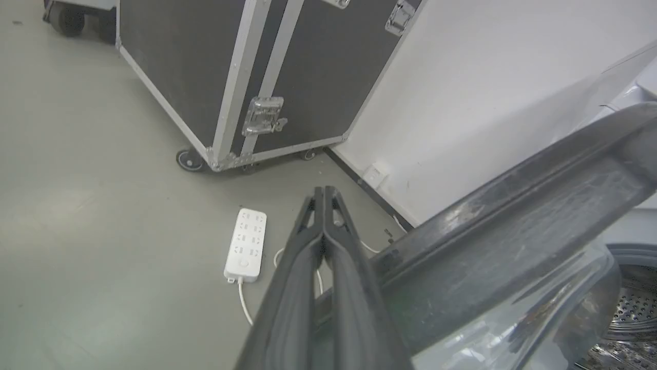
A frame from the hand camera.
How much is the width of the white power strip? In centimeters, please.
Answer: The white power strip is roughly 9.6 centimeters across.
camera to the white power strip distance pls
In centimeters, please.
Answer: Looking through the camera, the white power strip is about 76.7 centimeters away.
